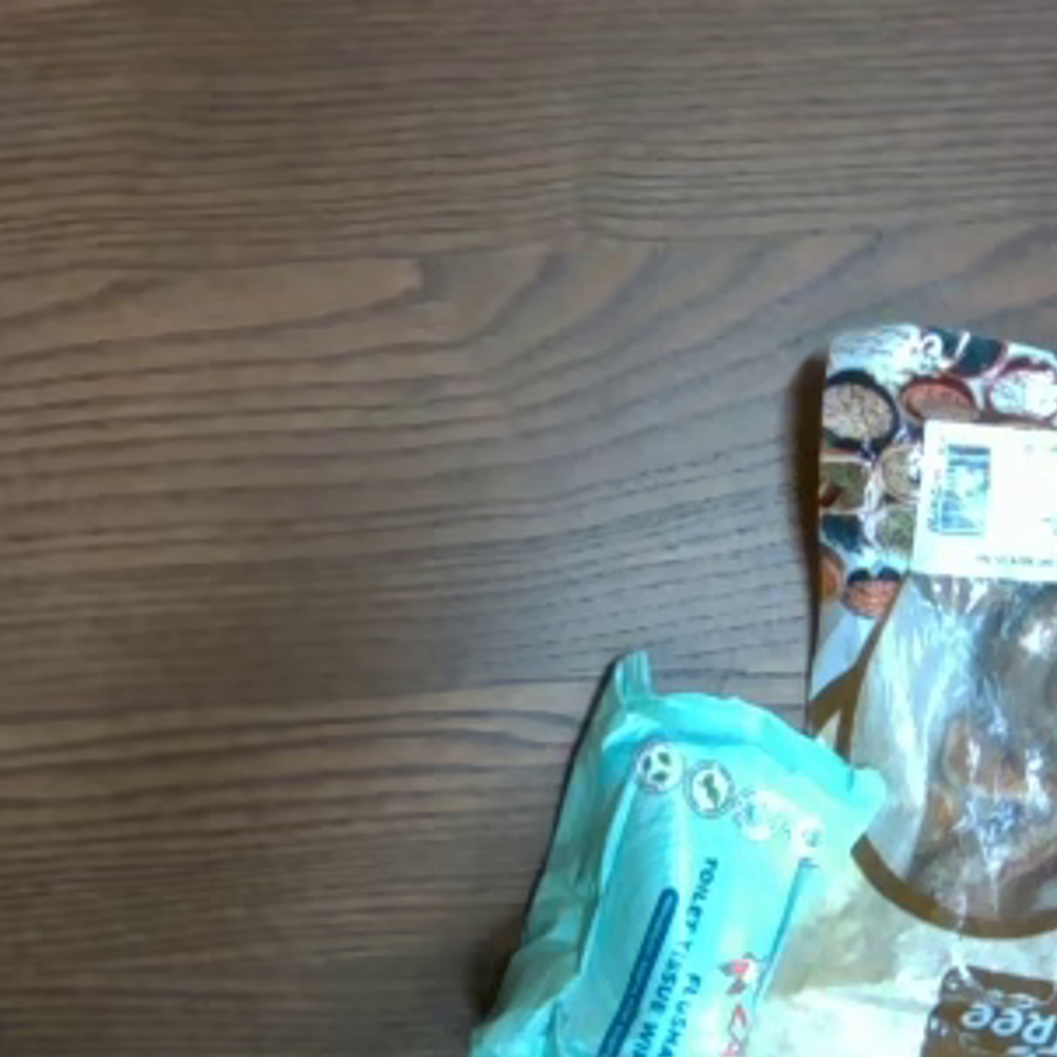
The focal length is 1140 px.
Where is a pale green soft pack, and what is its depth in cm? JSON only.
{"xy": [705, 803], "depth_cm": 29.2}
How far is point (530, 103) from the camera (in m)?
0.325
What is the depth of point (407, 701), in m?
0.316
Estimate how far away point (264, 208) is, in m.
0.321
